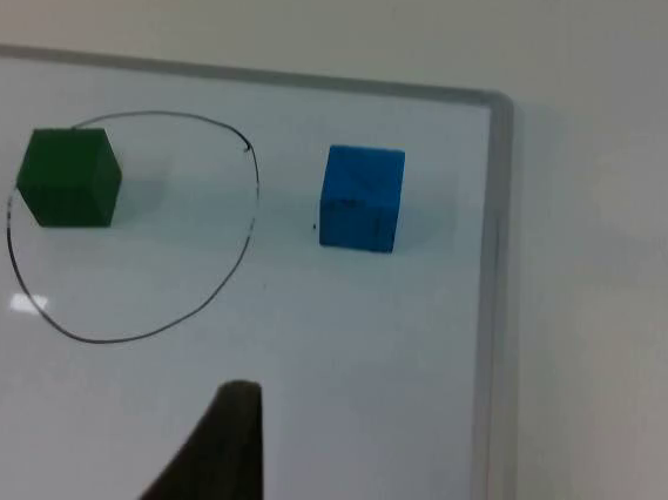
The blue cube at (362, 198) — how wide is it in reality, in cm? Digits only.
4.8
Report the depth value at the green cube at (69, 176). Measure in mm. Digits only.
455
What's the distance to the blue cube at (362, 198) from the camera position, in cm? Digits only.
42.9
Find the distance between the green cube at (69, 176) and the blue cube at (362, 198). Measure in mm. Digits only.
185
